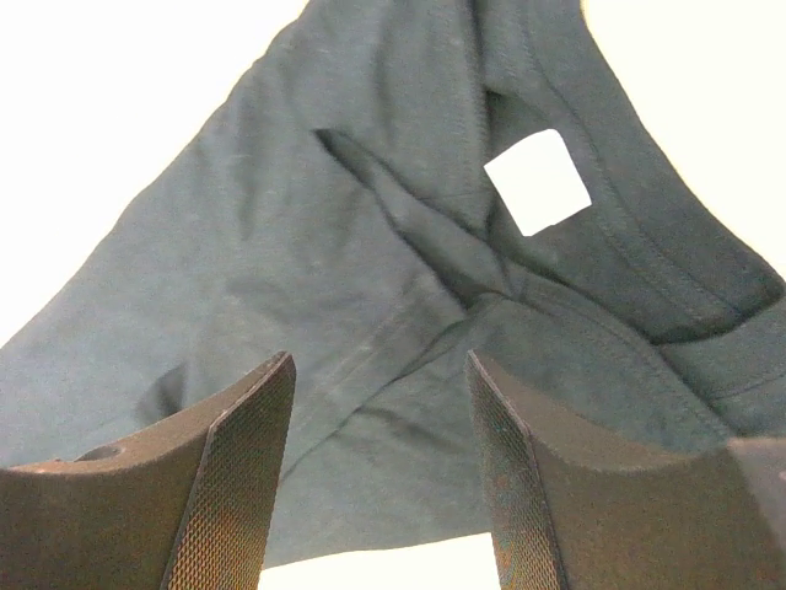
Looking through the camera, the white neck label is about 177 millimetres away.
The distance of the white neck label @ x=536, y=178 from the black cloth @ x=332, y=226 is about 94 millimetres.
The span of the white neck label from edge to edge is 27 millimetres.
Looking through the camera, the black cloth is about 224 millimetres away.
